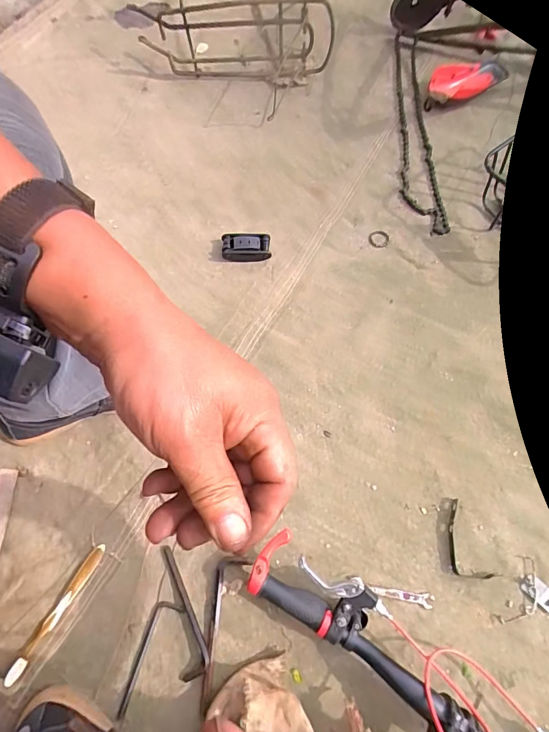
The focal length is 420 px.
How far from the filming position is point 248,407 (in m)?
0.206

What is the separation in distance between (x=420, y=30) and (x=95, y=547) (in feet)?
3.584

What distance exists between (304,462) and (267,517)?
1.406 ft

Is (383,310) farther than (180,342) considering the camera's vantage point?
Yes

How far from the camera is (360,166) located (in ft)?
2.613

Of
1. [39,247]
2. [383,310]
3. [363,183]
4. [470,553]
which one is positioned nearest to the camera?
[39,247]

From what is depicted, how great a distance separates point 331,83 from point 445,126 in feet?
0.792

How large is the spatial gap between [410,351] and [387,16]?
2.320ft

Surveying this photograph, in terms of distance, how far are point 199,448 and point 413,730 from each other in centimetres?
55.5

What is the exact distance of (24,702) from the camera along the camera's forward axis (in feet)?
1.722

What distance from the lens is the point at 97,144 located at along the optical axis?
85.0cm

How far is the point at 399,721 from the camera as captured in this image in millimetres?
516

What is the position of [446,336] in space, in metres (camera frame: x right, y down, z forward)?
(0.286, -0.050, 0.693)

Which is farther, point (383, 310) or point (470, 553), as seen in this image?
point (383, 310)

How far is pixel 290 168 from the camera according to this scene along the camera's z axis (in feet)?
2.627

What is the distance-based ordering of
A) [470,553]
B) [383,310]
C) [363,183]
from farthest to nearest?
[363,183] > [383,310] > [470,553]

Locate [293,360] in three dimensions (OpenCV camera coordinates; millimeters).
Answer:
(32, -8, 682)

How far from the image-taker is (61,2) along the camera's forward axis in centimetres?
92.4

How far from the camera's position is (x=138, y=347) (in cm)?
19.5

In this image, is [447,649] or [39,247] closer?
[39,247]

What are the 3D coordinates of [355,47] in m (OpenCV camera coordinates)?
(0.167, -0.655, 0.853)

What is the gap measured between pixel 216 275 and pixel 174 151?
0.298 meters

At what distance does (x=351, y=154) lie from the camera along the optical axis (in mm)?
806
